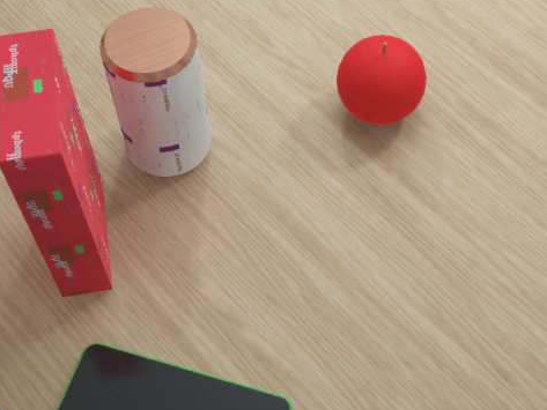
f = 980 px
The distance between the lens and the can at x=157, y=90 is 66 cm.
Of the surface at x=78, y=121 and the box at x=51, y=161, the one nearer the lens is the box at x=51, y=161.
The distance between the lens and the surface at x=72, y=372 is 67 cm.
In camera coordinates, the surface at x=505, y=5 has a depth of 84 cm.
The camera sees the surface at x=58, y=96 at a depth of 58 cm.
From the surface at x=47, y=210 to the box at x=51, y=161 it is 5 cm.
